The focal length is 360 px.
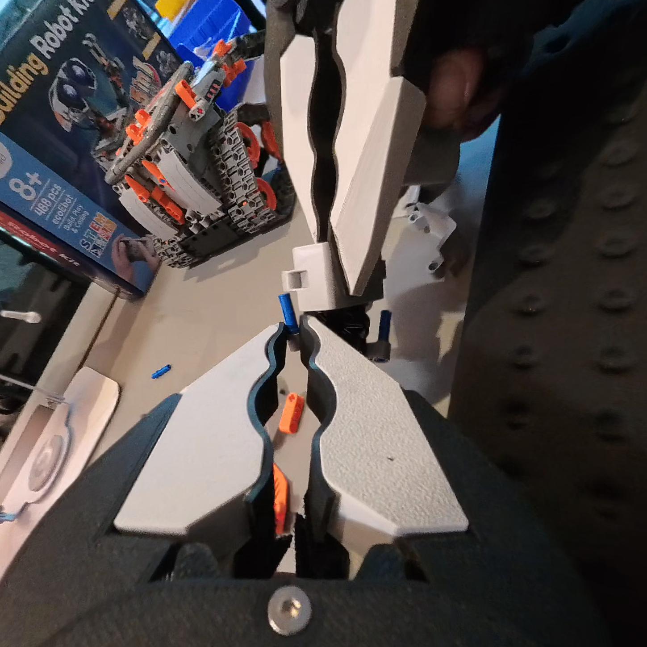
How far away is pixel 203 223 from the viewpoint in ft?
1.082

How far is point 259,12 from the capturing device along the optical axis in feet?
8.798

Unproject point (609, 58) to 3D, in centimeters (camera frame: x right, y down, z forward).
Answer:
(12.4, -11.5, 18.5)

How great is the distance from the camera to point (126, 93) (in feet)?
1.453

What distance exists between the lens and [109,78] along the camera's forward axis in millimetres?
426

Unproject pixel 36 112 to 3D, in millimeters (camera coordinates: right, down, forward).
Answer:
(-293, -211, 364)

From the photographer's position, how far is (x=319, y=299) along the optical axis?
0.135m

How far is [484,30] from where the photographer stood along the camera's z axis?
12.1 centimetres

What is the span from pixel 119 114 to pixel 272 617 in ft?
1.760

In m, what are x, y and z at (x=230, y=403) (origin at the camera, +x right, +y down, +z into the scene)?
(-0.024, 0.021, 0.088)

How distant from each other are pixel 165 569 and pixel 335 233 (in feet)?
0.354

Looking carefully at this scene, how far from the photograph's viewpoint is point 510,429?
0.125 meters

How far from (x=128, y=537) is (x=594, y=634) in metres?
0.072

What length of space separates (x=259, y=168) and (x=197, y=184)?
0.086m

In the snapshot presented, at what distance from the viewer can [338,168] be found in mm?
128

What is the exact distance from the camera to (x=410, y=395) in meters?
0.095
